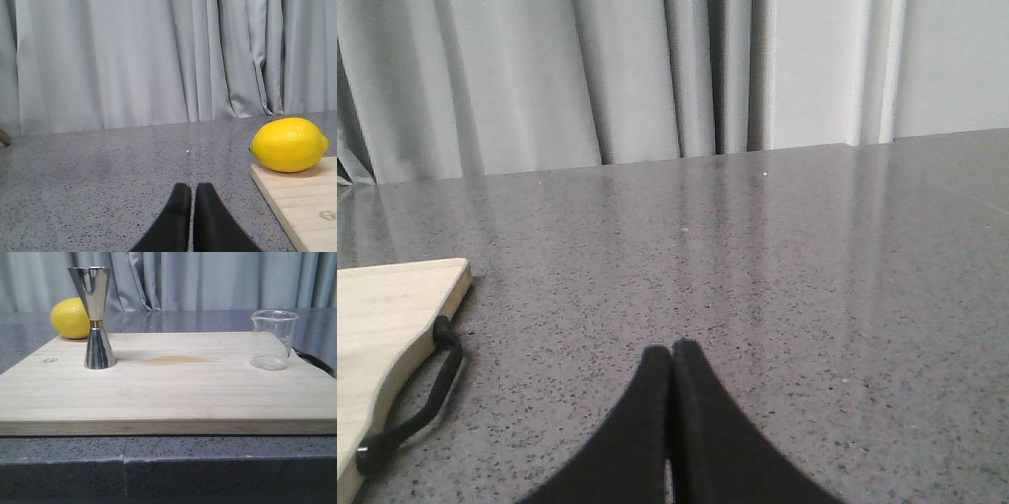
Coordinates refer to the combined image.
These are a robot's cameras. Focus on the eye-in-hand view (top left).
Could you tell me the width of the lemon at (x=289, y=144)?
[1] 16.4 cm [2] 1.6 cm [3] 7.6 cm [4] 3.5 cm
Answer: 3
